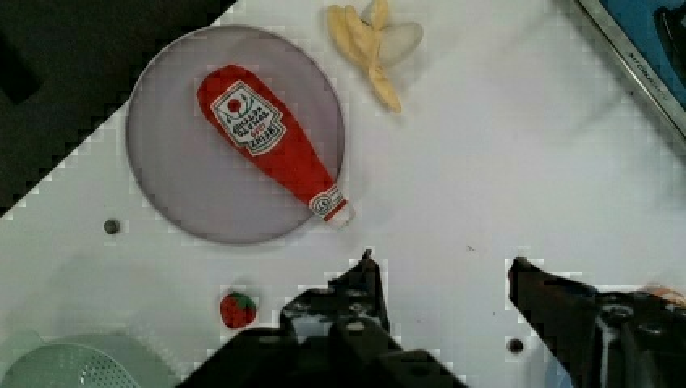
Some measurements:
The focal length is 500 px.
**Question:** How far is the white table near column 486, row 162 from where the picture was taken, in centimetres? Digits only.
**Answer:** 58

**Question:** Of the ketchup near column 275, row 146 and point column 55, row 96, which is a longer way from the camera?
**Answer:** point column 55, row 96

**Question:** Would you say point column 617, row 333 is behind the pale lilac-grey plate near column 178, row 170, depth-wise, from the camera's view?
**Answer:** No

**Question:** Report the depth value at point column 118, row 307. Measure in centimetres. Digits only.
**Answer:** 57

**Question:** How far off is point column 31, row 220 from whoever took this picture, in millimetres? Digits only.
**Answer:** 559

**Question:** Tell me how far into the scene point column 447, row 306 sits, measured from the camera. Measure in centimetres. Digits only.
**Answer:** 57

